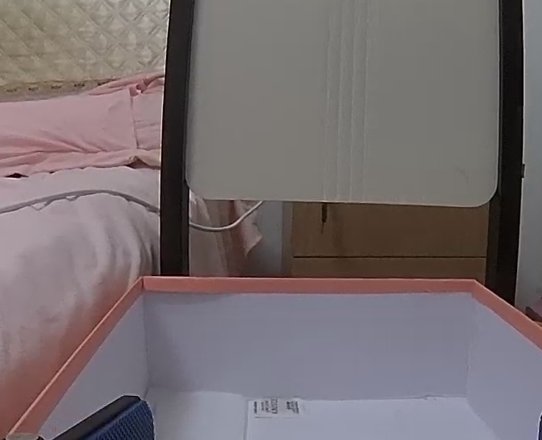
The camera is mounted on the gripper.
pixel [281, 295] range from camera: 0.537 metres.
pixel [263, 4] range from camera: 0.567 metres.
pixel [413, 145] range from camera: 0.564 metres.
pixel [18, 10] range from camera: 1.280 metres.
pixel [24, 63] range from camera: 1.290 metres.
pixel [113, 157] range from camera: 0.934 metres.
